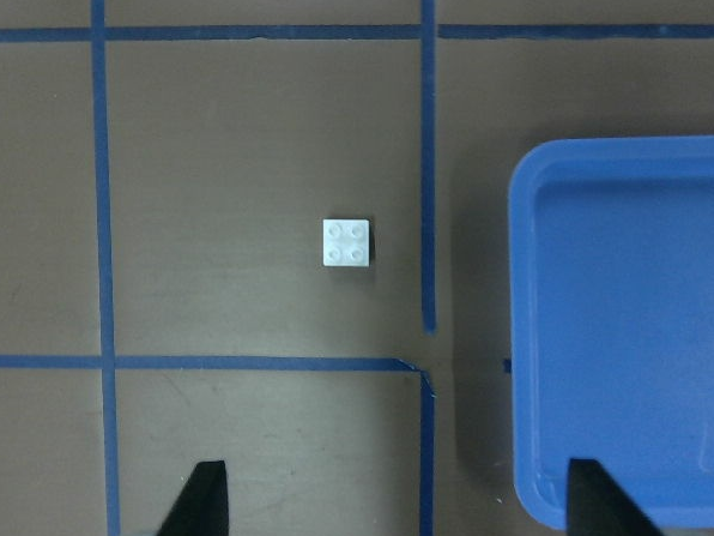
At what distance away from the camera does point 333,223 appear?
1.195 feet

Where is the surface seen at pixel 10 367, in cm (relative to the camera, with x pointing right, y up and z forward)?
(-23.9, -6.8, 38.2)

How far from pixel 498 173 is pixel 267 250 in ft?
0.523

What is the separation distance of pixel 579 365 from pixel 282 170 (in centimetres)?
23.3

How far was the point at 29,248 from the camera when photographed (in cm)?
37.4

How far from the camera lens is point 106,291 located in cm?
37.5

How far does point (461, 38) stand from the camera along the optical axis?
35.4 cm

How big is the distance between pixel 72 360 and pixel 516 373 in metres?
0.297

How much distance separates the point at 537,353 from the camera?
36.4 cm

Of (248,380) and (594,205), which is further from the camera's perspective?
(248,380)

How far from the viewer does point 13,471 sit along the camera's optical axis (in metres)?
0.387

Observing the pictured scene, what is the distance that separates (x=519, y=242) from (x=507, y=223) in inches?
0.79

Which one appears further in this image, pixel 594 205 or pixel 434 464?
pixel 434 464

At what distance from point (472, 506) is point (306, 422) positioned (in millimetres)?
127

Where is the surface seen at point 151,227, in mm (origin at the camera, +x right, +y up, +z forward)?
(-137, 27, 371)

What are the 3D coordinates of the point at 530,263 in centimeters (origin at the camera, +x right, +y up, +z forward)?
(11.1, 0.3, 35.5)

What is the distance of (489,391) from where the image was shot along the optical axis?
0.373m

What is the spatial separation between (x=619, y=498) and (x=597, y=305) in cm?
25.8

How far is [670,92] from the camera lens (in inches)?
13.74

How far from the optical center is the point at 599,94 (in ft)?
1.151
